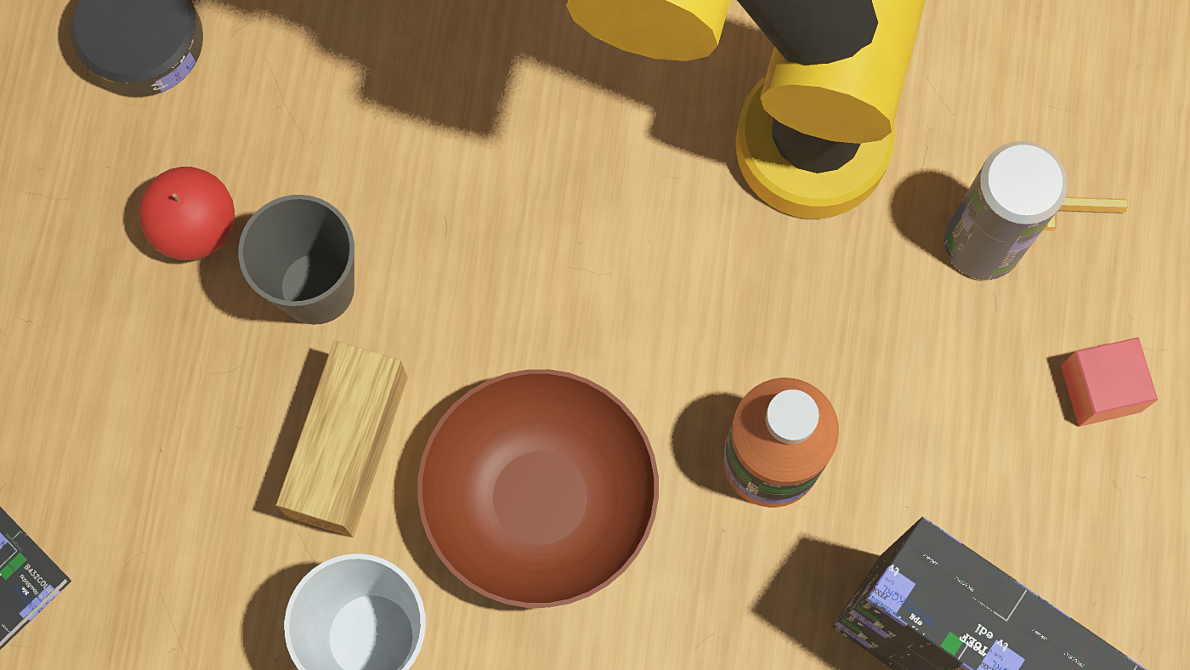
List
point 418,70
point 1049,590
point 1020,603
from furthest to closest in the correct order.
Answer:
1. point 418,70
2. point 1049,590
3. point 1020,603

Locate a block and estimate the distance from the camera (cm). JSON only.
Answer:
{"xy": [342, 439], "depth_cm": 121.0}

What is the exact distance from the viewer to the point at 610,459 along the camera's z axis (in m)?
1.246

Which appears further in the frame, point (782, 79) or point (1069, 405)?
point (1069, 405)

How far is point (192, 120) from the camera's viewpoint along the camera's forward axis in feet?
4.320

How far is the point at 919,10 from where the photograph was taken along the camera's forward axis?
1136mm

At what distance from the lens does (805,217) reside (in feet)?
4.241

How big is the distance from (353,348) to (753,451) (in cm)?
26.7

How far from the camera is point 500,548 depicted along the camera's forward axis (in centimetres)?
123.9

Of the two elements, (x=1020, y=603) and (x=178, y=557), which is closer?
(x=1020, y=603)

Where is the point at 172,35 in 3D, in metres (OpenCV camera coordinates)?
(-0.285, -0.202, 1.294)

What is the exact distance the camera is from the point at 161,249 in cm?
125.8

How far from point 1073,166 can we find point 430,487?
48.7 cm

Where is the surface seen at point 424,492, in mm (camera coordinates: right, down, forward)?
(-107, 99, 1210)

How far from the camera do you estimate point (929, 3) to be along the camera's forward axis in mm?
1337

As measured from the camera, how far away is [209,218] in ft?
4.093

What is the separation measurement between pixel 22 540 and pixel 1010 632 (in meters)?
0.620

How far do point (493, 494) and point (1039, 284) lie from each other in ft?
1.281
